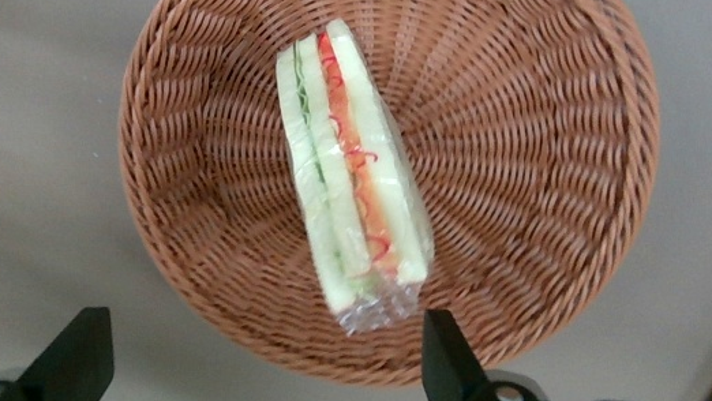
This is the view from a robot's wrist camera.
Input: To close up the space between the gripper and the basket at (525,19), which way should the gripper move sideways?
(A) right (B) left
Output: A
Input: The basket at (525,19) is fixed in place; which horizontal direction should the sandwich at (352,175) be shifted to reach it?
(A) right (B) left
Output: A
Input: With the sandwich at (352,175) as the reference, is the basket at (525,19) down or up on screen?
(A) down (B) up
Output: B
